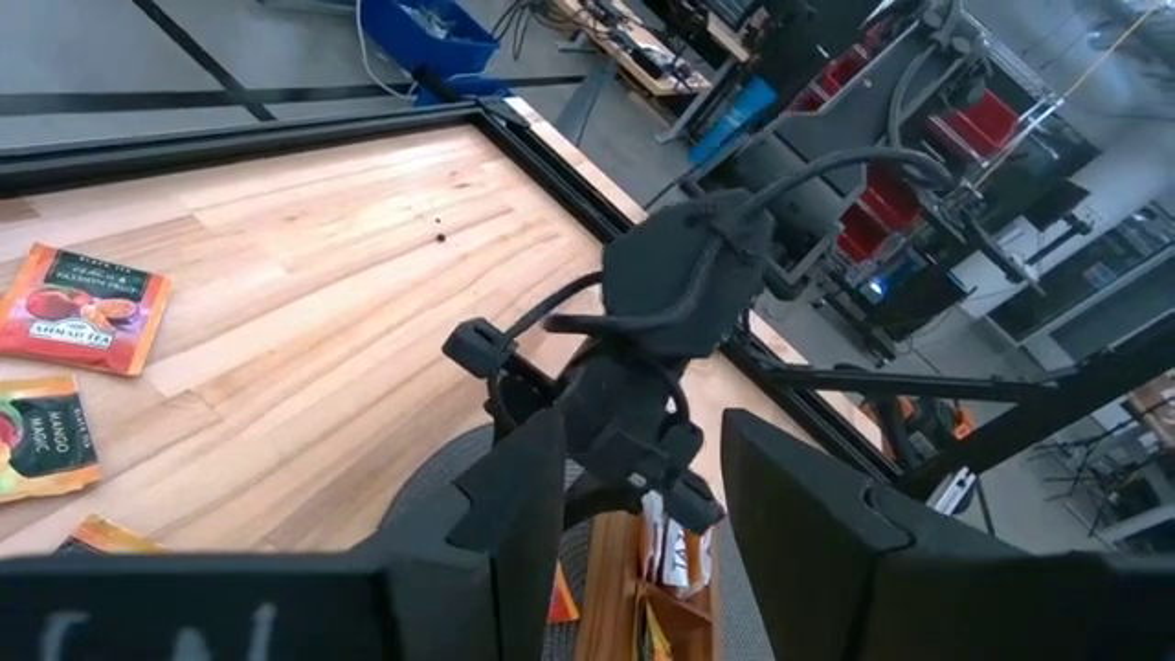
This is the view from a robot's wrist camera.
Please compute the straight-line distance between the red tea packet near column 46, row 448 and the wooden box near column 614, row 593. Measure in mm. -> 303
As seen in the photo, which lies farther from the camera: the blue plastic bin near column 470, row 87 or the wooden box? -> blue plastic bin
